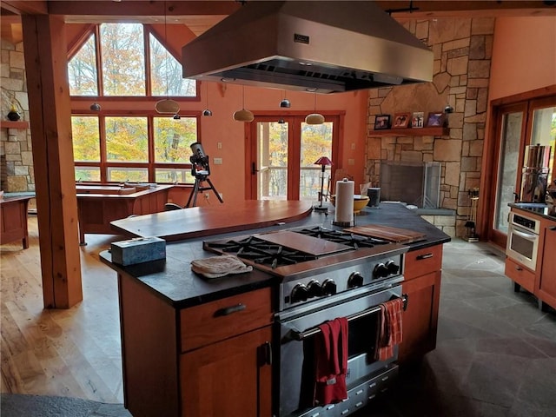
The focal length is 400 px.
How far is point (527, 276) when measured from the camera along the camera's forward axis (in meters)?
3.69

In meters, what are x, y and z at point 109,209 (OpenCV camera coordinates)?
(-2.34, 0.02, 5.62)

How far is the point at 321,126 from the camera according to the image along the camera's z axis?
25.6ft

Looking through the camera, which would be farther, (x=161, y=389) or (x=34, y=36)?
(x=34, y=36)

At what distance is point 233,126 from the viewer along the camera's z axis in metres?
8.01

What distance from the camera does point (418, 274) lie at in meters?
2.35

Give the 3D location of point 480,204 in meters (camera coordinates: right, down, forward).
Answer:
(3.06, -0.06, 6.09)

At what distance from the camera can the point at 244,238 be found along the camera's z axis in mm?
2293

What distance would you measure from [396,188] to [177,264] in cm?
576

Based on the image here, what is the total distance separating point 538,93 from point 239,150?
508 cm

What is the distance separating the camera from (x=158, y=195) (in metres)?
6.72

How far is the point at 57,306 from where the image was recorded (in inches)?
137

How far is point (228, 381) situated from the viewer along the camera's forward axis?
5.29ft

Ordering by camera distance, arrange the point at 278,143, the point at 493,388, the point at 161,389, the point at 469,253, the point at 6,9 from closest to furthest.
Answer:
the point at 161,389
the point at 493,388
the point at 6,9
the point at 469,253
the point at 278,143

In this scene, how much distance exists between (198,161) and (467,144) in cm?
437

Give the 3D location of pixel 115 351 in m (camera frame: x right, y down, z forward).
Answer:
(-1.12, 0.98, 2.78)

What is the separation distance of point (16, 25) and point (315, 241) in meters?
7.68

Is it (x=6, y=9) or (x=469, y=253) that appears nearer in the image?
(x=6, y=9)

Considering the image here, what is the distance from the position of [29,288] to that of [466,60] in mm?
6340

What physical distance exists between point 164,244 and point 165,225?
72cm

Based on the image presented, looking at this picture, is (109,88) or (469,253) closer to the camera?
(469,253)

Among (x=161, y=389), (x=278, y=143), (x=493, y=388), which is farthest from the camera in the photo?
(x=278, y=143)

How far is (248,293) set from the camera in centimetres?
160
